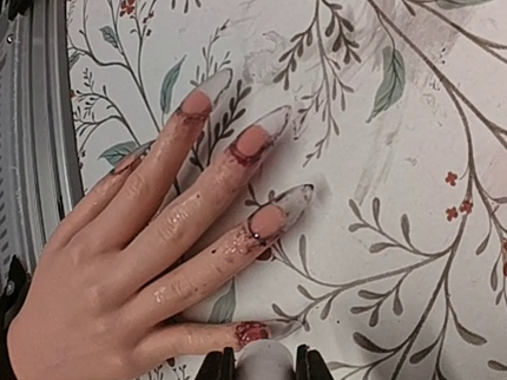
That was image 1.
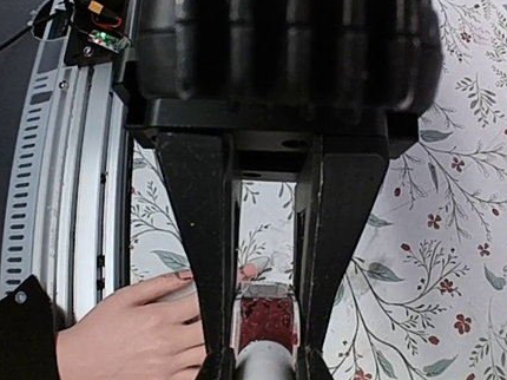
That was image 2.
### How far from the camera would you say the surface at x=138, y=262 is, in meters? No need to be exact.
0.33

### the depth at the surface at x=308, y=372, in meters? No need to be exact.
0.08

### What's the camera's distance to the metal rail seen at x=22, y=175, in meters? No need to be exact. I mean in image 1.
0.27

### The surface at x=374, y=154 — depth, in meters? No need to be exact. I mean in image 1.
0.13

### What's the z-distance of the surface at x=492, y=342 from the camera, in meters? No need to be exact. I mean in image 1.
0.10

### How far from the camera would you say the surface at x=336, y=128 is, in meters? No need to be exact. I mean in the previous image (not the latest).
0.13

